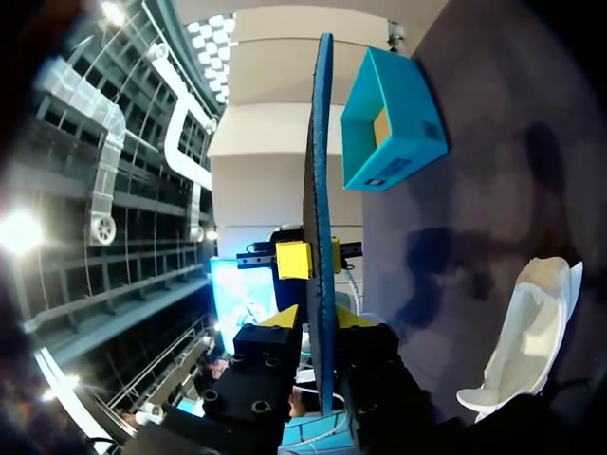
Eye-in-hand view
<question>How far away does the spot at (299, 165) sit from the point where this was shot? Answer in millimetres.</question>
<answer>Along the camera's viewing axis, the spot at (299, 165) is 1628 mm out.</answer>
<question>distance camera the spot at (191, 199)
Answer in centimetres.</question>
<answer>The estimated depth of the spot at (191, 199) from the camera is 536.2 cm.</answer>
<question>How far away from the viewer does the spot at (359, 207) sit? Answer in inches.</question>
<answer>In this image, the depth of the spot at (359, 207) is roughly 74.8 in.</answer>
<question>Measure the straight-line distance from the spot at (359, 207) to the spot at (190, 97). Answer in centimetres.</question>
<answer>From the spot at (359, 207) to the spot at (190, 97) it is 547.6 cm.</answer>
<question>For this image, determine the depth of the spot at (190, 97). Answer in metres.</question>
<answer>Along the camera's viewing axis, the spot at (190, 97) is 3.663 m out.</answer>
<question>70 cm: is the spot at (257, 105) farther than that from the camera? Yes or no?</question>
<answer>yes</answer>
